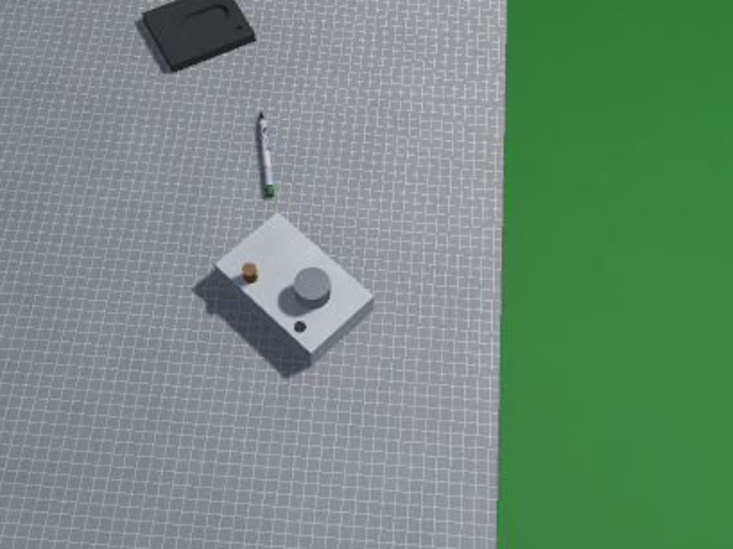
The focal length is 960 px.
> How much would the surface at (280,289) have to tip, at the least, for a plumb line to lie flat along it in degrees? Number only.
90
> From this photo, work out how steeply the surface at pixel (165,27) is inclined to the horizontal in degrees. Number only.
0
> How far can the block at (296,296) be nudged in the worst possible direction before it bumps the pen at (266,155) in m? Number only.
0.033
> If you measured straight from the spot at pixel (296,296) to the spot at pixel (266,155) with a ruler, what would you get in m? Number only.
0.170
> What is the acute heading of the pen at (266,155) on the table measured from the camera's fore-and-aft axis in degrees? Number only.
11
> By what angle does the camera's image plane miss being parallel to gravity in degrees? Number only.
61
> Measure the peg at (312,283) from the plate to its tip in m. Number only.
0.018
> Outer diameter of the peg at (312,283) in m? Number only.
0.030
